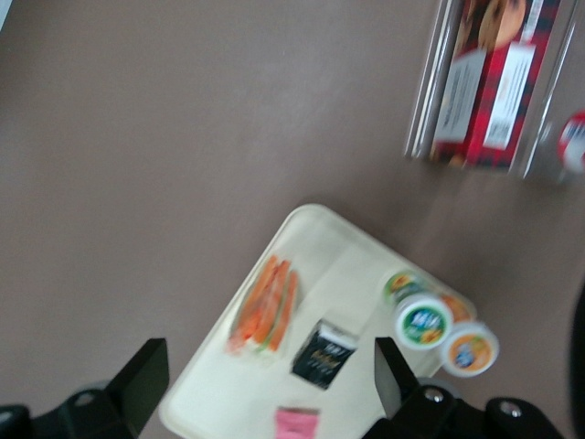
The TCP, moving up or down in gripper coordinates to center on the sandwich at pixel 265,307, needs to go 6.4 centimeters down.
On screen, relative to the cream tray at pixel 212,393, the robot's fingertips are higher.
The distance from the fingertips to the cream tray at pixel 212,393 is 38.6 centimeters.
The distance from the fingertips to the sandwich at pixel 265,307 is 21.4 centimeters.
